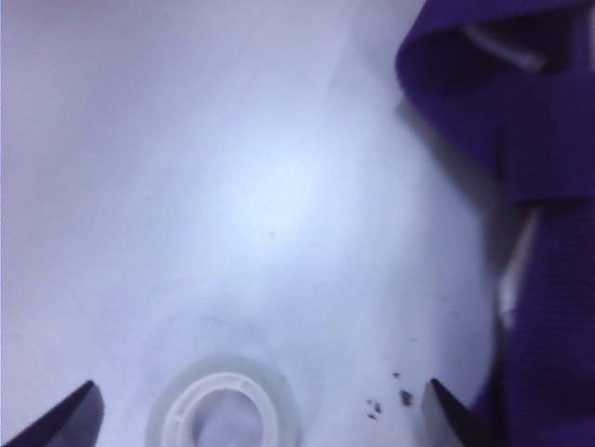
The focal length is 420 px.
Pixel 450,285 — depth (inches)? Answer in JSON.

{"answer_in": 6.2}

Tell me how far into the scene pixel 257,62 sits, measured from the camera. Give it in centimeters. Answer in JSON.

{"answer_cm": 18.6}

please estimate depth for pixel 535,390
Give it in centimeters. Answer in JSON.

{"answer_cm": 11.1}

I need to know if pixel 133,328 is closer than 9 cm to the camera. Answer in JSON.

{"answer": false}

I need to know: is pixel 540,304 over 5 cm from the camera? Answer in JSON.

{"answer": true}

